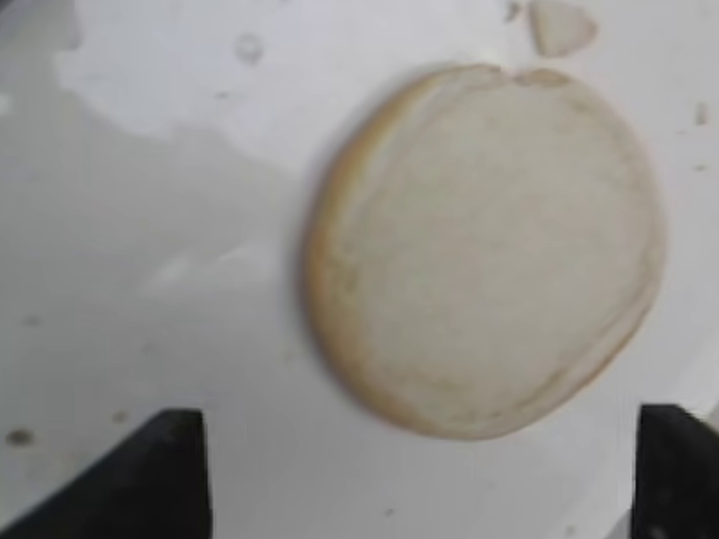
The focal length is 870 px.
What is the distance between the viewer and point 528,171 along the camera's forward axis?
204 mm

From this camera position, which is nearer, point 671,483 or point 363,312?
point 671,483

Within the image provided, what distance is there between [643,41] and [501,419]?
0.103 m

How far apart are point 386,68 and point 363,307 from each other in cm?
5.4

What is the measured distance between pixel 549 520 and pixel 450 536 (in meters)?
0.032

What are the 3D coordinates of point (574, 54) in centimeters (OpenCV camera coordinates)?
(5.3, -5.3, 21.2)

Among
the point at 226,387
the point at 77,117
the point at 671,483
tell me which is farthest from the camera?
the point at 226,387

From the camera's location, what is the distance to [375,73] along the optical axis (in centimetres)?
19.6

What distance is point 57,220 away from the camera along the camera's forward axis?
0.594ft

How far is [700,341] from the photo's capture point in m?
0.251

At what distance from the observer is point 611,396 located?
0.804 ft

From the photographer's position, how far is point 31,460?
0.193 meters

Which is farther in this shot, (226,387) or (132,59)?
(226,387)

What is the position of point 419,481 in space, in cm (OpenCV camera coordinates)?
(1.6, 5.6, 22.9)

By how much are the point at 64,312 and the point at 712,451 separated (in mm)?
135

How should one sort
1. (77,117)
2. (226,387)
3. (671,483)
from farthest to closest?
(226,387) → (77,117) → (671,483)

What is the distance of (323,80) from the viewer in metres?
0.192

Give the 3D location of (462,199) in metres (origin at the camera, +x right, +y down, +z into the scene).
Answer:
(0.024, -0.016, 0.200)

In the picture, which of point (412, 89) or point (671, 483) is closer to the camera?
point (671, 483)

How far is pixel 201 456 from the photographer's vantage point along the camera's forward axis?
11.9 centimetres

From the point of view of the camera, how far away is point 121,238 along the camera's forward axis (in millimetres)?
186

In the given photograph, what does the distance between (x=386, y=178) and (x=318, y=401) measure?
0.193ft
